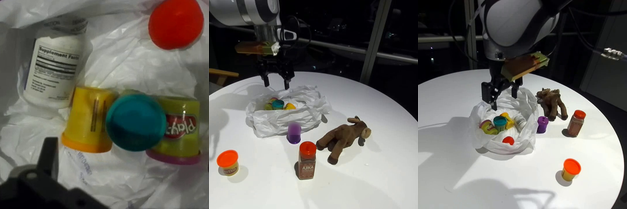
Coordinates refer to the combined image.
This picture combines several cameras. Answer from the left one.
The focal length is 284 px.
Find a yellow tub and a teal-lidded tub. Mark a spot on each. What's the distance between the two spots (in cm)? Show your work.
Yellow tub: pixel (91, 116), depth ≈ 25.9 cm
Teal-lidded tub: pixel (136, 122), depth ≈ 24.3 cm
Difference in the image plane ≈ 3.8 cm
Depth difference = 25.9 - 24.3 = 1.6 cm
Distance = √(difference in the image plane² + depth difference²) = √(3.8² + 1.6²) = 4.1 cm
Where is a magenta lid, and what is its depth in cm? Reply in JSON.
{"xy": [174, 158], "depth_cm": 25.3}
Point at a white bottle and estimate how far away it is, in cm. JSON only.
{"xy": [53, 71], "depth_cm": 24.5}
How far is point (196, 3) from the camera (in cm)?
23.2
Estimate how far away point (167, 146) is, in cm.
25.5
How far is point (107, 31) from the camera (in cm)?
27.1
